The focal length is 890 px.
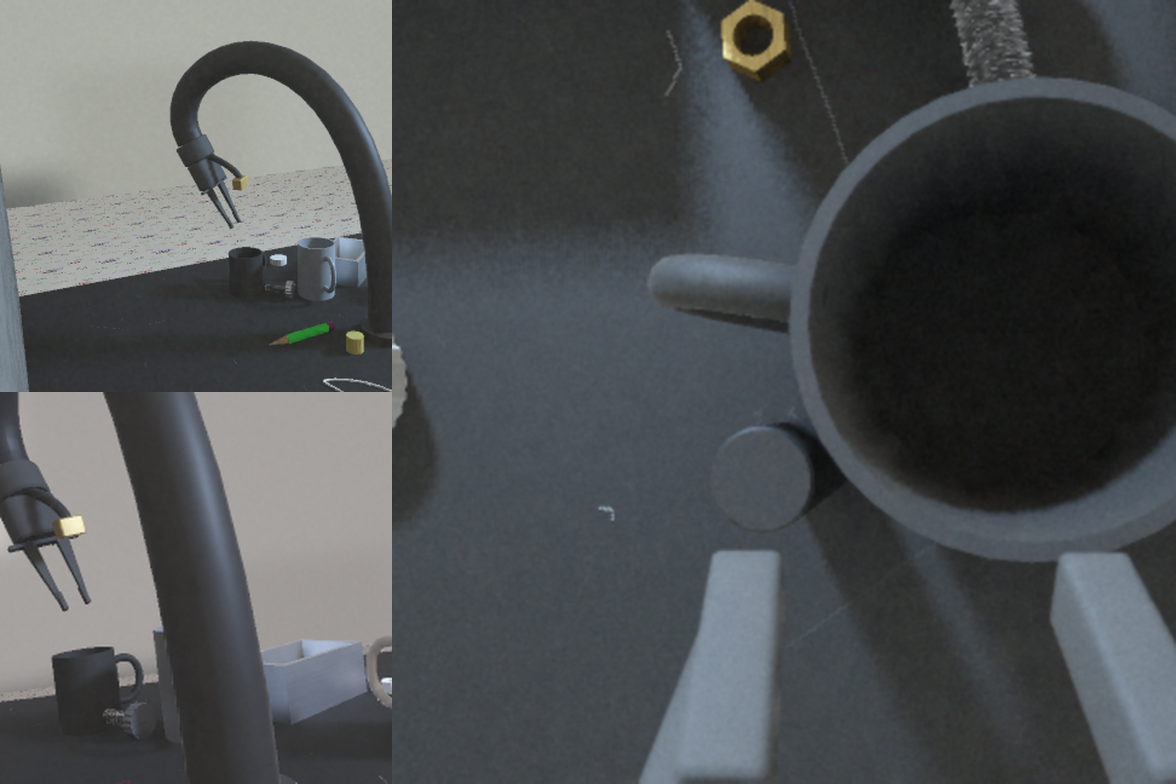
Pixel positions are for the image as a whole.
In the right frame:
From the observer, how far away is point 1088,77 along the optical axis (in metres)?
0.22

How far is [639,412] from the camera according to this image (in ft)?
0.79

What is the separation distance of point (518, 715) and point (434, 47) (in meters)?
0.19

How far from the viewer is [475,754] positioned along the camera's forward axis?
9.82 inches

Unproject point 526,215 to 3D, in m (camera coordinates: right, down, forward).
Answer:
(-0.071, -0.049, 0.248)

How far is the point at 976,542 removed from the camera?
136mm

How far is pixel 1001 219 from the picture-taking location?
0.22m

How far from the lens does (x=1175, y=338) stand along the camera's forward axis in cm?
18.2

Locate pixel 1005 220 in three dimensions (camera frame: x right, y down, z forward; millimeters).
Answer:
(55, -42, 218)

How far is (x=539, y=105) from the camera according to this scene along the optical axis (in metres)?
0.25

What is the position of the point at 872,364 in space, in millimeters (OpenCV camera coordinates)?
(22, -7, 225)

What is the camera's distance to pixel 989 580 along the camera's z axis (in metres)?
0.22

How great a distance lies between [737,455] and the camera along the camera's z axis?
168 mm

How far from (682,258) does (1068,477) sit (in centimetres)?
10.4
